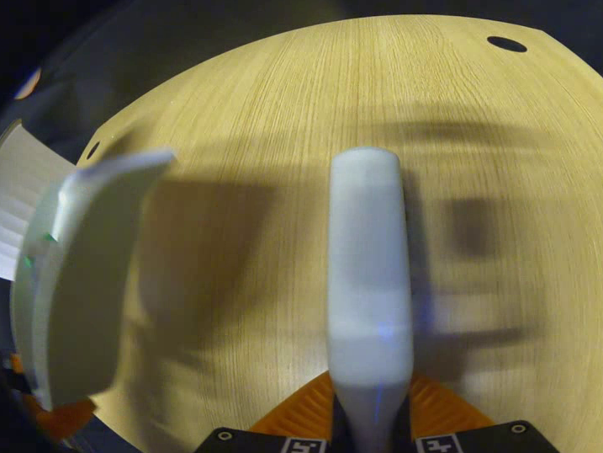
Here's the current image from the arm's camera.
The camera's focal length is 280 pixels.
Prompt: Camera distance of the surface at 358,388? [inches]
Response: 3.5

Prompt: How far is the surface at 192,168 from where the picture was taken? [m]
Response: 0.204

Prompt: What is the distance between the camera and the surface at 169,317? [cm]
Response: 16.5

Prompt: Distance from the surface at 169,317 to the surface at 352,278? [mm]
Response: 138

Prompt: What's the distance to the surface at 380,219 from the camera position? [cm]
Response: 11.4

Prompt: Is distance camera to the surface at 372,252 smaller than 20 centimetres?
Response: yes

